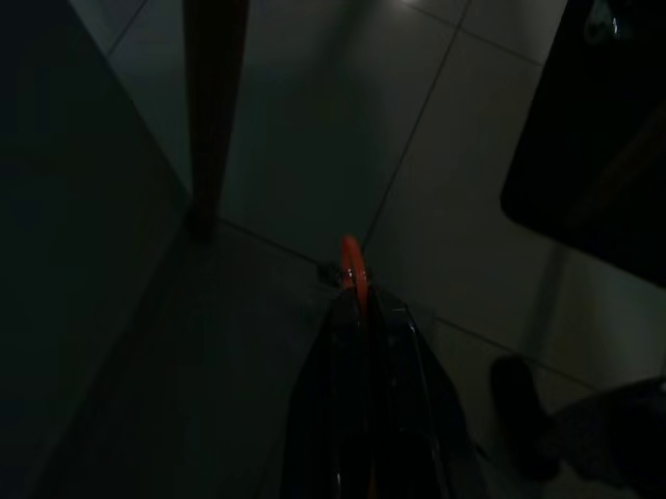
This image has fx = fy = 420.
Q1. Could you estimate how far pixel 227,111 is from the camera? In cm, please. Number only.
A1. 41.0

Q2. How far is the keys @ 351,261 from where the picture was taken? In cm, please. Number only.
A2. 11.7

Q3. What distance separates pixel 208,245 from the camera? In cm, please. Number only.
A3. 69.2

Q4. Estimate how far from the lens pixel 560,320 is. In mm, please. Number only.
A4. 733

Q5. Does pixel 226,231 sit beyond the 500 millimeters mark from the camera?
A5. yes

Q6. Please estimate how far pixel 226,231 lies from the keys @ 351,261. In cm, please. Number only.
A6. 61.4

